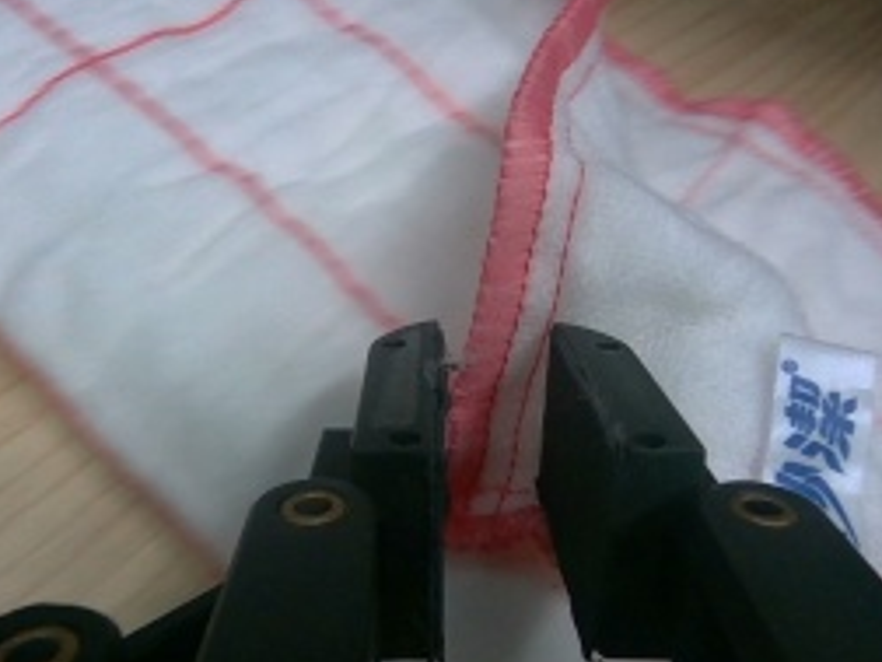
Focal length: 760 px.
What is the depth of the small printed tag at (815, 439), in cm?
11.3
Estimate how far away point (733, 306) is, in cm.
11.3
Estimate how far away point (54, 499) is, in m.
0.114
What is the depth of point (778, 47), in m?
0.183
